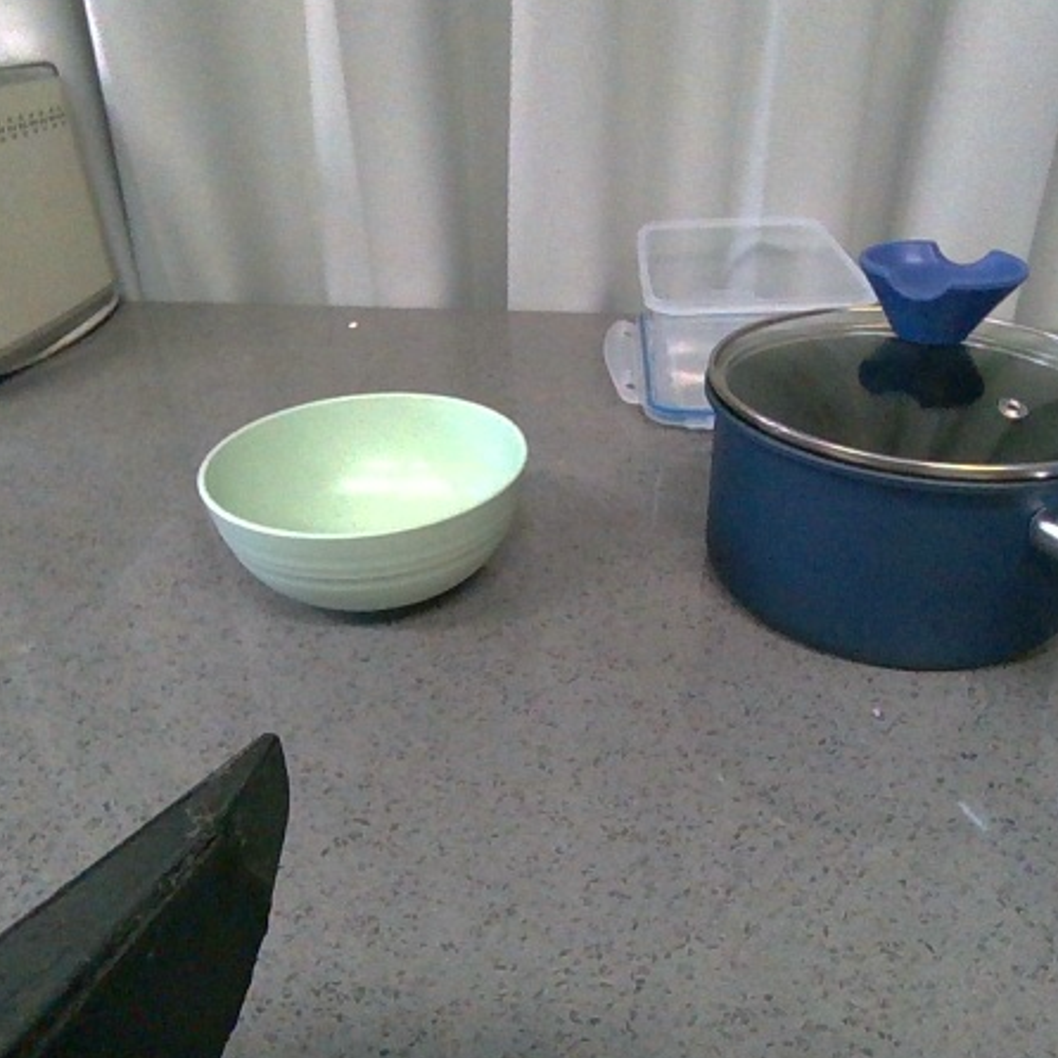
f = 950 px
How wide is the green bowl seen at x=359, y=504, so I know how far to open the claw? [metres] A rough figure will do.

~0.12 m

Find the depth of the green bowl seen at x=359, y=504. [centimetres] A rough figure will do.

~44 cm

